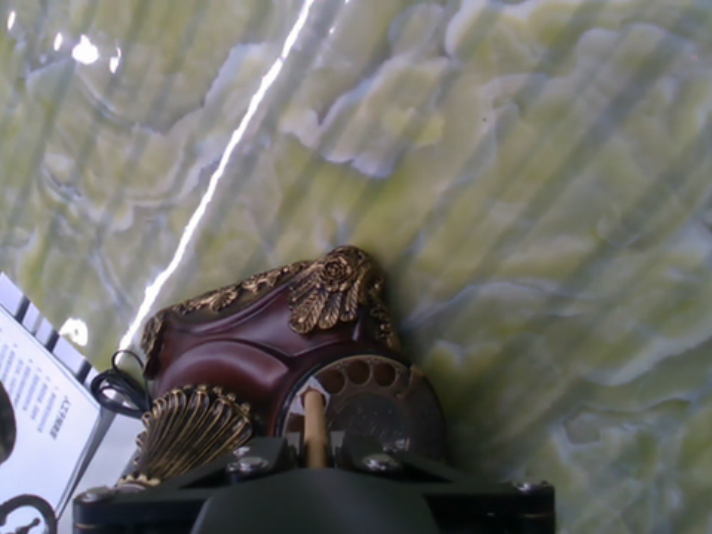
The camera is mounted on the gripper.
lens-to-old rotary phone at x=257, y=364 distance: 36.5 centimeters
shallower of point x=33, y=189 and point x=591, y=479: Point x=591, y=479
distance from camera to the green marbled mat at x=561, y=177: 34.6 centimeters
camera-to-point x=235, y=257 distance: 44.8 centimeters
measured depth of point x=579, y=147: 33.9 centimeters
